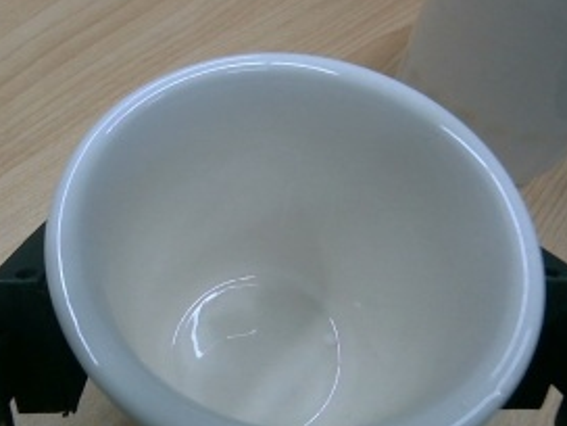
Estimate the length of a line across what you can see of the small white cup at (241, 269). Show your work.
Physical size ≈ 8.0 cm
Edge pixels: (48, 269), (540, 269)
Size in pixels = 540 − 48 = 492 px
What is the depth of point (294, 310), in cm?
11.3
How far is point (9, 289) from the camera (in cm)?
7.3
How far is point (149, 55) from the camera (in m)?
0.180
